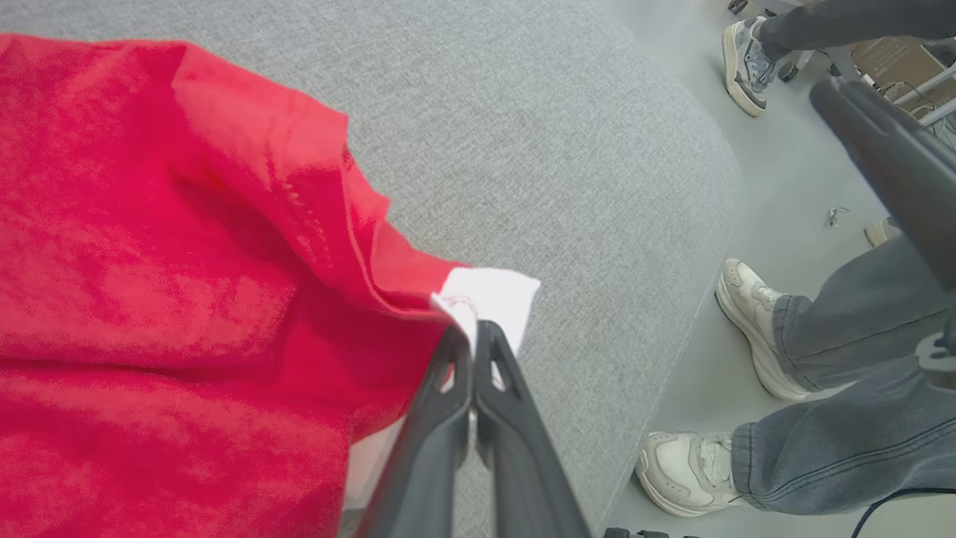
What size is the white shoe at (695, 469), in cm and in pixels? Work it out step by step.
Physical span ~ 12.3 cm
Edges: (640, 482), (731, 461)
Span in the image = sqrt((731 - 640)**2 + (482 - 461)**2) = 93 px
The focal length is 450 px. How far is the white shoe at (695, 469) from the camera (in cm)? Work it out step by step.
Distance = focal length * physical span / span in the image = 450 * 12.3 / 93 = 59.5 cm
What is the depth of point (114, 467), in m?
0.10
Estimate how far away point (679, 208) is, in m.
0.29
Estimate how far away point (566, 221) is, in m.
0.23
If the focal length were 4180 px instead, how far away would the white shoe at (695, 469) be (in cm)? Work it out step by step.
Distance = focal length * physical span / span in the image = 4180 * 12.3 / 93 = 552.8 cm
